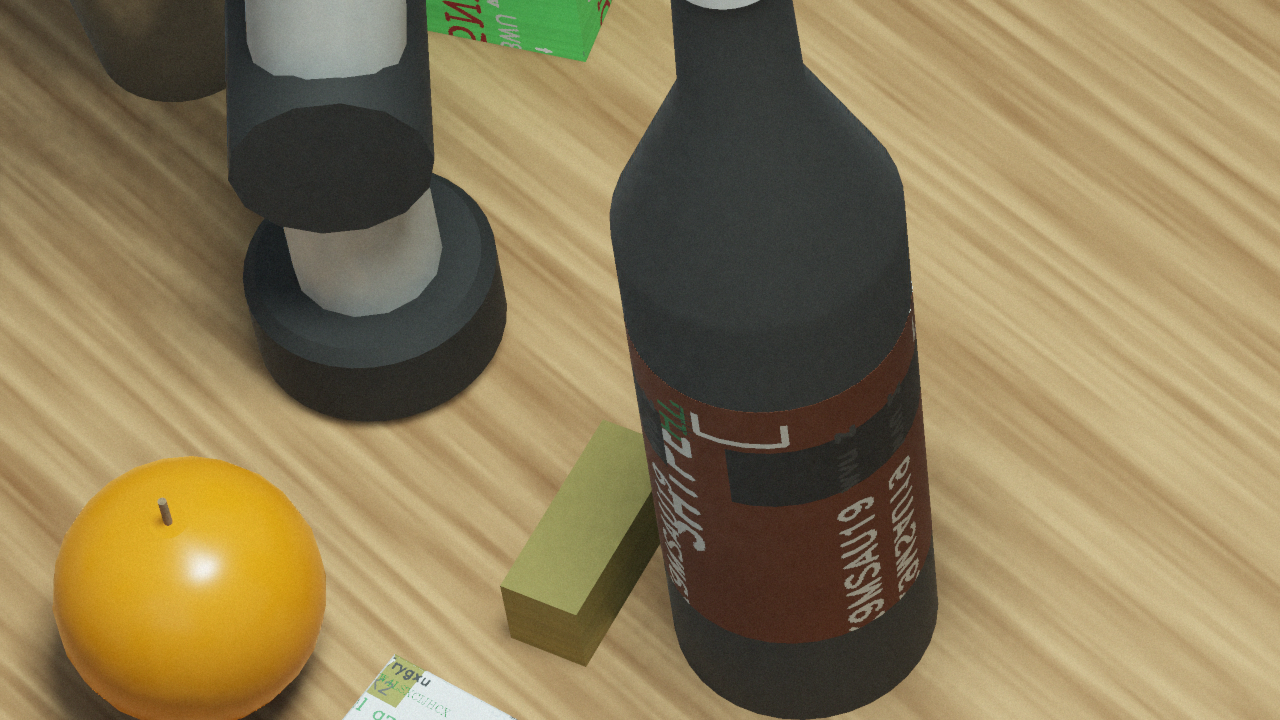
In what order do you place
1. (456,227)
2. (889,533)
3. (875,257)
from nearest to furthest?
(875,257) < (889,533) < (456,227)

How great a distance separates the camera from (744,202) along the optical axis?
1225 millimetres

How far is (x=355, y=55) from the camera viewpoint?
4.446 ft

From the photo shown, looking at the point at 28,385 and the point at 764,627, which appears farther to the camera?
the point at 28,385

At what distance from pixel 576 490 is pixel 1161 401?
0.176 meters

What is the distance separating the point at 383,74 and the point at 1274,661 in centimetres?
29.9

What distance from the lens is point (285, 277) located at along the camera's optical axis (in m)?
1.459

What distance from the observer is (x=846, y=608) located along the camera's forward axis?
1.352 m

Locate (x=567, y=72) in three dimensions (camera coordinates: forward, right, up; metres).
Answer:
(1.541, -0.023, 0.090)

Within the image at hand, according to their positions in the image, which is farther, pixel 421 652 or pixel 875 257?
pixel 421 652

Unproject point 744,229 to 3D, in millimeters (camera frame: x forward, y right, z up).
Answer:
(1229, 26, 32)

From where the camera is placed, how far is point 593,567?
1.398 m

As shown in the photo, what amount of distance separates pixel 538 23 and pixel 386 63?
0.171 metres

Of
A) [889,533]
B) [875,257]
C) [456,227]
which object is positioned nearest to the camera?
[875,257]

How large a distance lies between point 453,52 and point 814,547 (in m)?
0.289

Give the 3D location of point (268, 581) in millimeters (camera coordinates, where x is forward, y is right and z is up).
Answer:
(1367, -103, -61)

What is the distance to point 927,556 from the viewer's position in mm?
1376

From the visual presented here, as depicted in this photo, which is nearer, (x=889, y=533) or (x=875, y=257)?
(x=875, y=257)

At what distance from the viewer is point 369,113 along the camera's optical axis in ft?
4.457

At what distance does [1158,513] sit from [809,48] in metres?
0.205

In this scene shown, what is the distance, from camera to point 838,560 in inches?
52.46

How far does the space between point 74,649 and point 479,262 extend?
174mm

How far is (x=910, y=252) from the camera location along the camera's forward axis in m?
1.487
